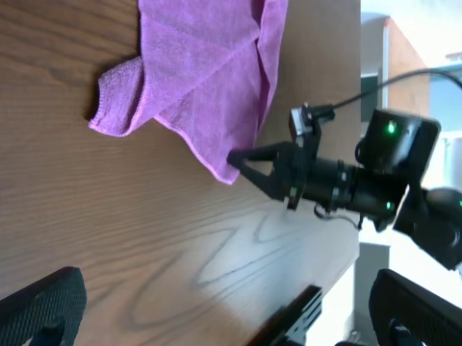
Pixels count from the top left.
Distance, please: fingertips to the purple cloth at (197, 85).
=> The gap is 30.9 centimetres.
